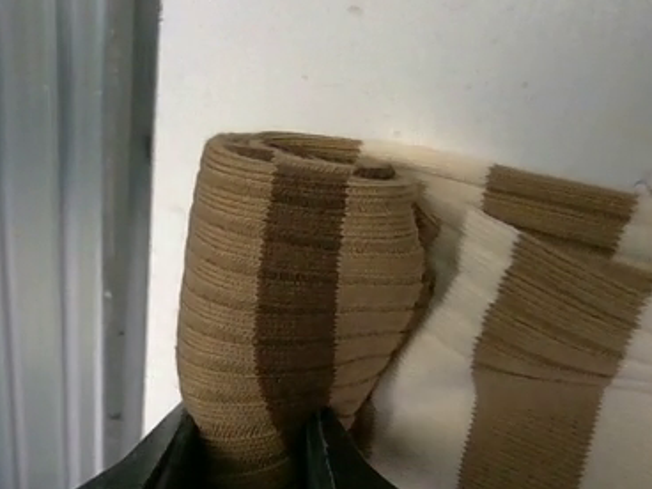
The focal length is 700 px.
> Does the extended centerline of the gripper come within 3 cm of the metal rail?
no
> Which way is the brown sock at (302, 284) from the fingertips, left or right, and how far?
0.9 cm to the right
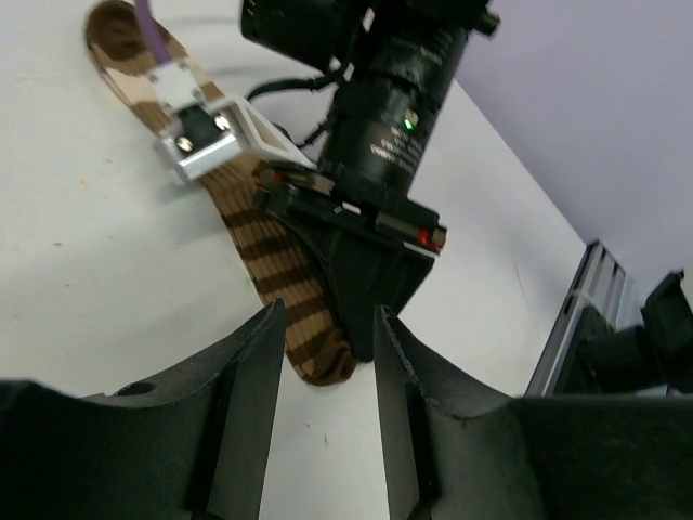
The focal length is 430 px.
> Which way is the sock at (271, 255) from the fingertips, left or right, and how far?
4.4 cm to the left
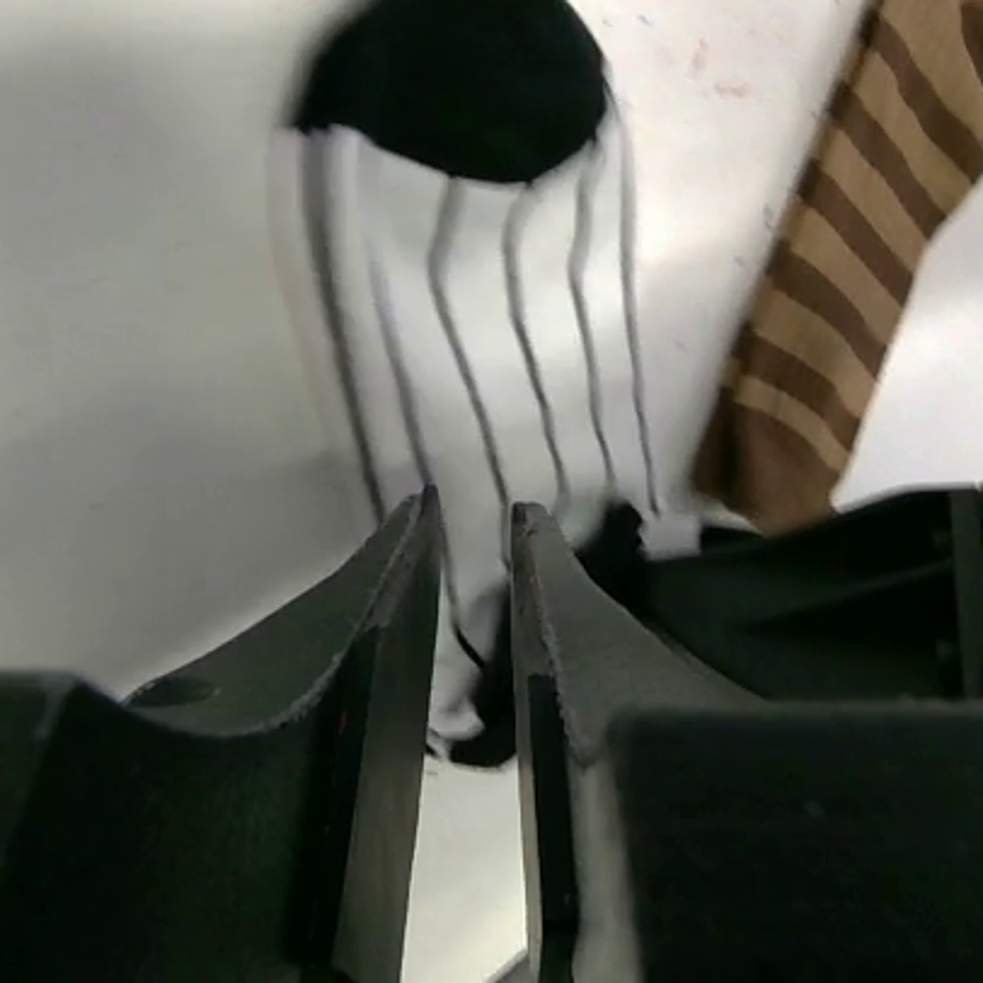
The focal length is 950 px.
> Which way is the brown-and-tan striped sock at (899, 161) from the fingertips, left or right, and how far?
12.1 cm to the right
